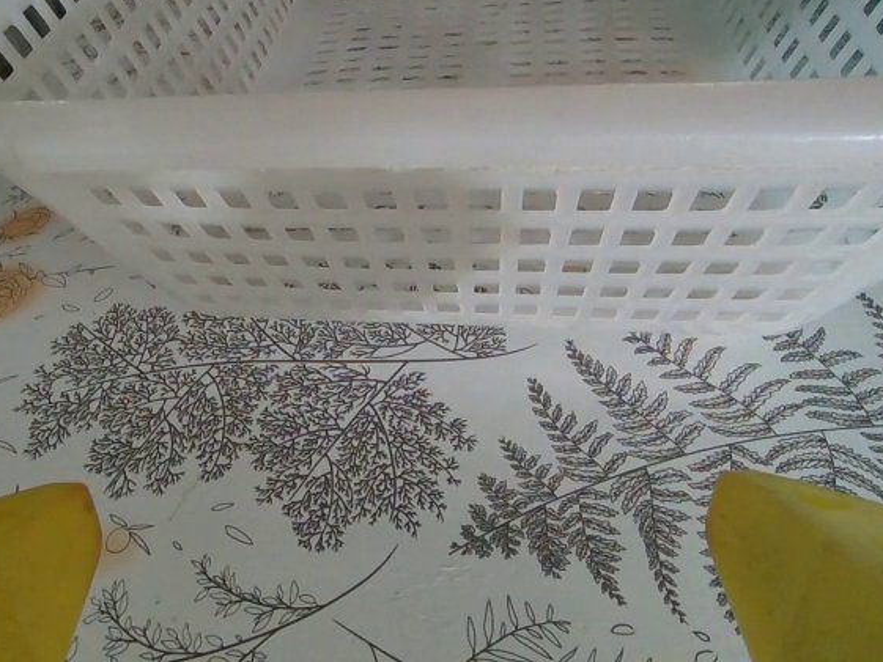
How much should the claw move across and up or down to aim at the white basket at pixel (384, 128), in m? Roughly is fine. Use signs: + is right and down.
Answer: 0.00, -0.05
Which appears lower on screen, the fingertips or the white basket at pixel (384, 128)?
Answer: the fingertips
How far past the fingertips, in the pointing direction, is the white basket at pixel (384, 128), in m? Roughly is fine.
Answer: 0.02
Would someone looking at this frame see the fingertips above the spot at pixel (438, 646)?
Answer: yes
